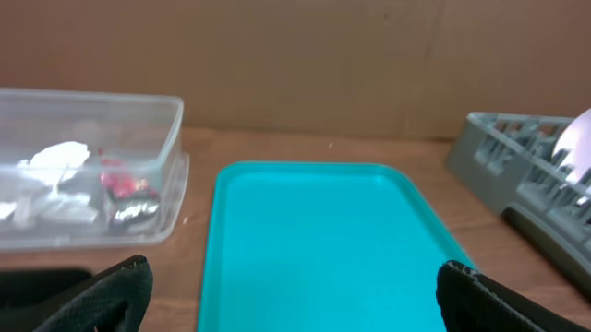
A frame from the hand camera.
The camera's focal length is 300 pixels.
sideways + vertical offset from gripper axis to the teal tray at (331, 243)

4.2 centimeters right; 17.7 centimeters down

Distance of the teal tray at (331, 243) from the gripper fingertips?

approx. 28.7 centimeters

